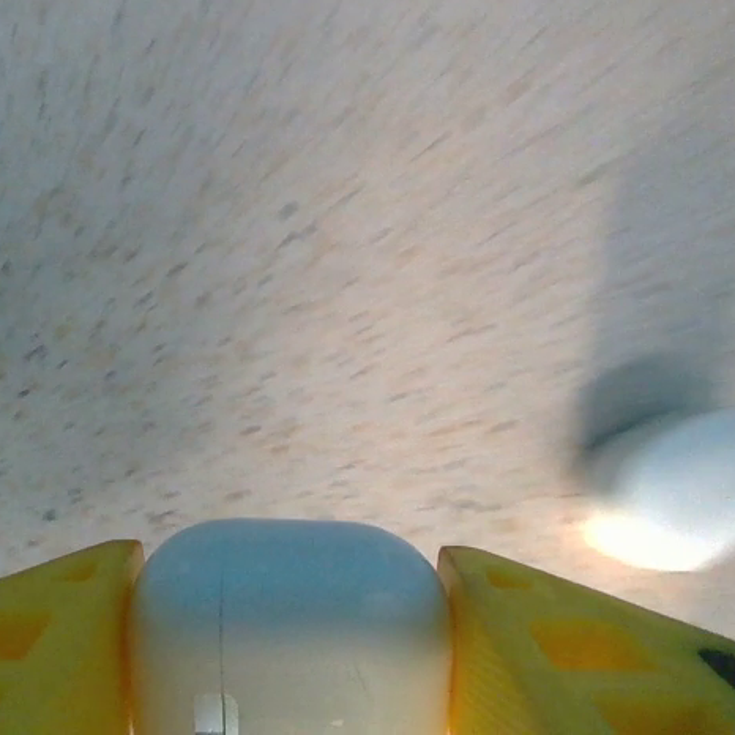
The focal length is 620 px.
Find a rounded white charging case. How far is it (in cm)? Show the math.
Position in the image: (286, 633)
Edge pixels: (134, 626), (447, 626)
Size in pixels = 447 − 134 = 313 px
Actual size ≈ 4.0 cm
Depth = focal length × actual size ÷ size in pixels = 620 × 4.0 ÷ 313 = 7.9 cm
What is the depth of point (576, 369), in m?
0.202
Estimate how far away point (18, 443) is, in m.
0.164
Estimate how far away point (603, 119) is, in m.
0.213
